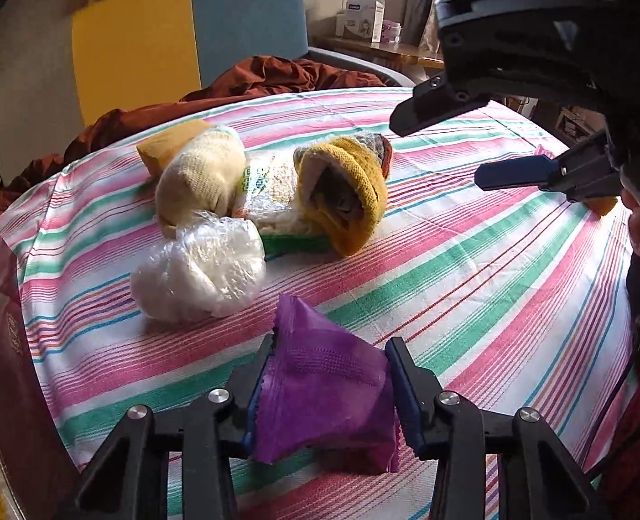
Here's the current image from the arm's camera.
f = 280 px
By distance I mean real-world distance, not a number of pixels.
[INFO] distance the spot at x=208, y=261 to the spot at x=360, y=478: 11.3 cm
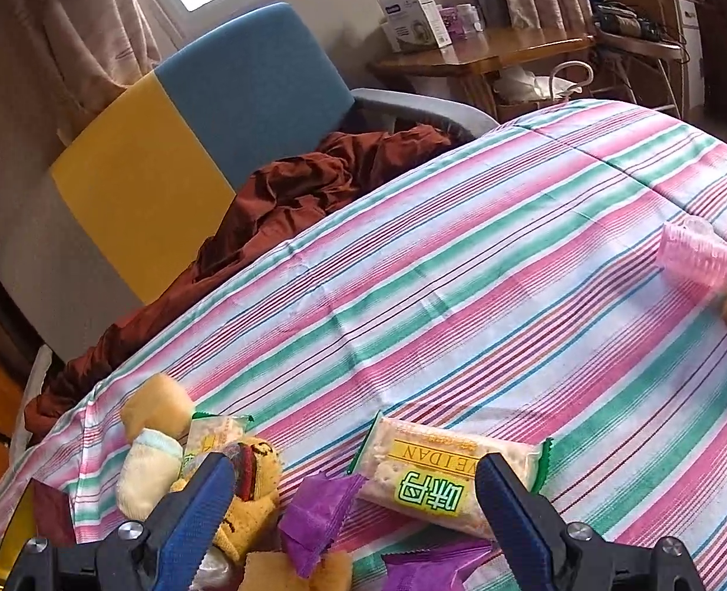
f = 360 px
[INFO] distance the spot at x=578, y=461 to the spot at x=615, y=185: 27.2 cm
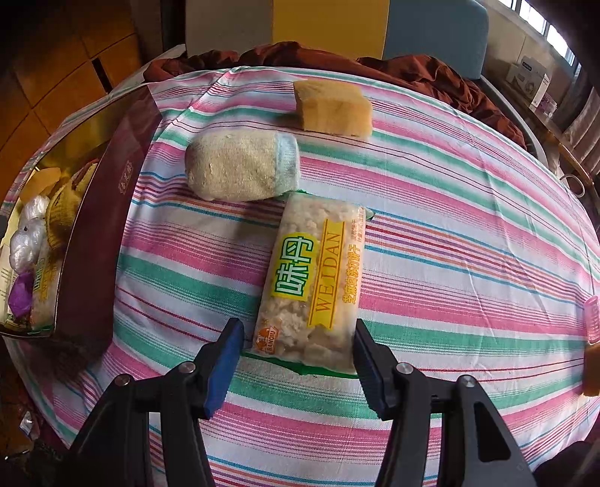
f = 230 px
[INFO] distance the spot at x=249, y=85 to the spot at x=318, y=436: 35.8 cm
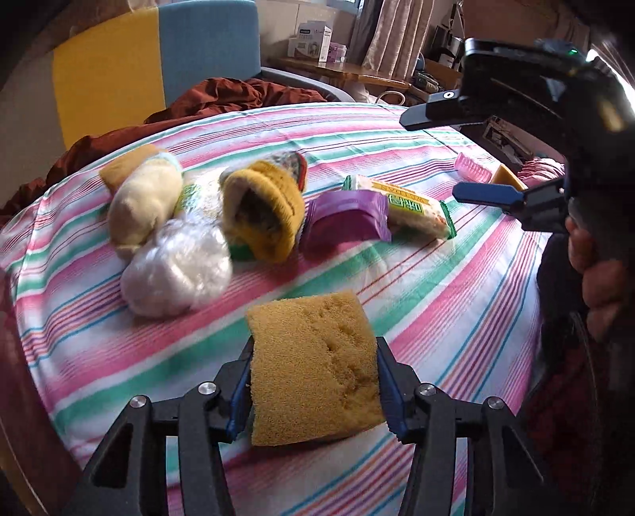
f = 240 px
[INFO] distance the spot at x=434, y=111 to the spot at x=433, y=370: 15.0 cm
